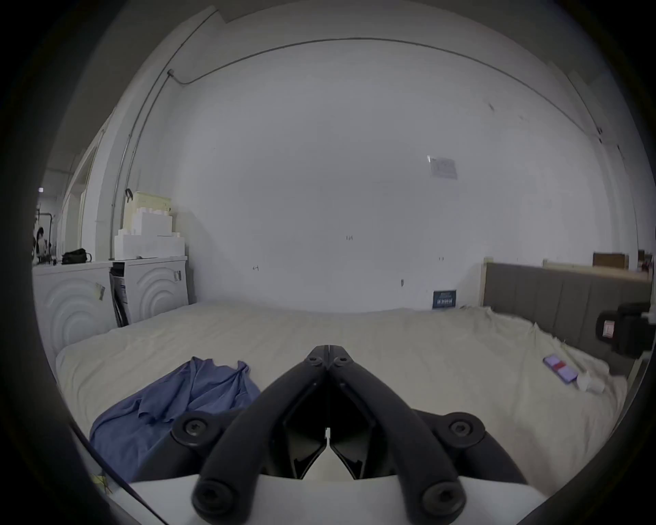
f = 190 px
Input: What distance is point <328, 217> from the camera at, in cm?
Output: 120.0 centimetres
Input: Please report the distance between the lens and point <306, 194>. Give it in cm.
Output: 120.8 centimetres
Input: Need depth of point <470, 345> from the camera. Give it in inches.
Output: 22.6 inches
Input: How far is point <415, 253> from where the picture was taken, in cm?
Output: 114.7 centimetres
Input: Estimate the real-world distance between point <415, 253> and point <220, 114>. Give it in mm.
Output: 2021 millimetres
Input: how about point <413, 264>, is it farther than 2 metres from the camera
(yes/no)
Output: no
